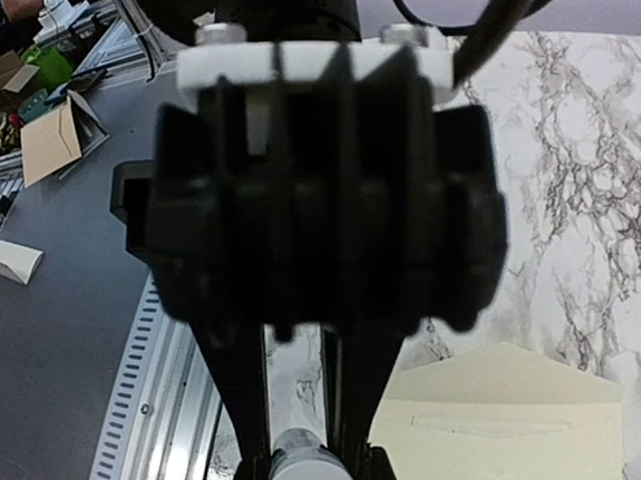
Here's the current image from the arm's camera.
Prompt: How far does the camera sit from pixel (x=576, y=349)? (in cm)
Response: 32.7

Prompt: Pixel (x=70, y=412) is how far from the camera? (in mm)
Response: 404

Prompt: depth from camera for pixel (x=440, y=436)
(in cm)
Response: 31.8

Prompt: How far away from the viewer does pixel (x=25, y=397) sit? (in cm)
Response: 42.6

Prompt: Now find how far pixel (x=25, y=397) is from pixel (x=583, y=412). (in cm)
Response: 57.8

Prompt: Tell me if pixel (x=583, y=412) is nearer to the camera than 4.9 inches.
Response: No.

